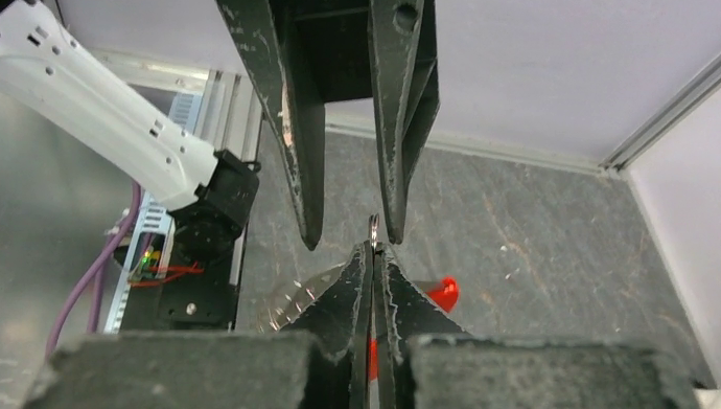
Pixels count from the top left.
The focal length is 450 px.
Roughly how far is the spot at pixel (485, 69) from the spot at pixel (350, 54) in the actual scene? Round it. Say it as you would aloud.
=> twenty-three inches
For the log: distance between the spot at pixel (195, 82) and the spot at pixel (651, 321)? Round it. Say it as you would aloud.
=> thirty-one inches
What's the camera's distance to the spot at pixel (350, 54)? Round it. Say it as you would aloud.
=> eight inches
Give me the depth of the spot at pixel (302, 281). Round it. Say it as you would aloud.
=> twenty-two inches
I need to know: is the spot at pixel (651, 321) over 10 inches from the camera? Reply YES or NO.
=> YES
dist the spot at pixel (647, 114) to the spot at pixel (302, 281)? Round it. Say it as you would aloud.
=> twenty-eight inches
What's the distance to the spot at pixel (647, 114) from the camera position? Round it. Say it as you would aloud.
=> thirty-two inches
